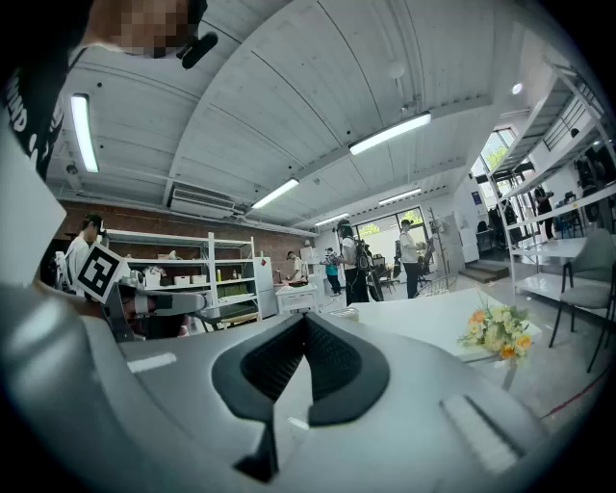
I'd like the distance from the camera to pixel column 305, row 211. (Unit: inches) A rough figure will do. ~180 in
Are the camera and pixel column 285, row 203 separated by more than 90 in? Yes
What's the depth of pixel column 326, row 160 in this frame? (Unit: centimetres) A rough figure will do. ~227 cm
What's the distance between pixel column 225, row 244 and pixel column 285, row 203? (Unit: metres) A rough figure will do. ~1.85 m
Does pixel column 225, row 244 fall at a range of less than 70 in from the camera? No
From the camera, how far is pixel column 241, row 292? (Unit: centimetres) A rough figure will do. ~312 cm
